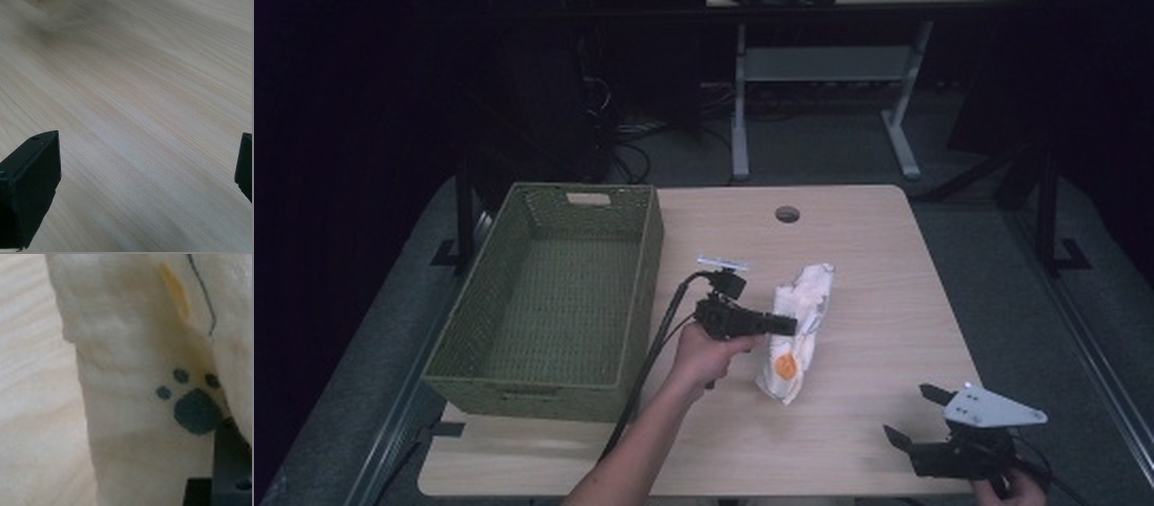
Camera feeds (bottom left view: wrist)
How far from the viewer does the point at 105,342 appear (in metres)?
0.103

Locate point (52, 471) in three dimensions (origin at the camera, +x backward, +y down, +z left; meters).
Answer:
(-0.197, 0.036, 0.027)

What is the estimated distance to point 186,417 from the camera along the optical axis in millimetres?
106

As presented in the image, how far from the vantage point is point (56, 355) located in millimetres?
231

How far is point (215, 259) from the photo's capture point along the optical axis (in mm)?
80

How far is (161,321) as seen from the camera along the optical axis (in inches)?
3.95

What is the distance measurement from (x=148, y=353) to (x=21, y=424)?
0.364 ft

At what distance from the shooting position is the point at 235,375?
8.4 cm

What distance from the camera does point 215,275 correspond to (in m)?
0.081

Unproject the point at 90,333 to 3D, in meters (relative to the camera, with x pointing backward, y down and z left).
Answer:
(-0.104, -0.009, 0.007)

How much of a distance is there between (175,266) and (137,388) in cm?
3.0

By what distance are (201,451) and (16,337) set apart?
0.138 meters

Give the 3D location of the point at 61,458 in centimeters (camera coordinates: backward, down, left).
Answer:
(-20.2, 3.1, 2.5)

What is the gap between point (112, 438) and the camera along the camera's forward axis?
115mm

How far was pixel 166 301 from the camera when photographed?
0.099m
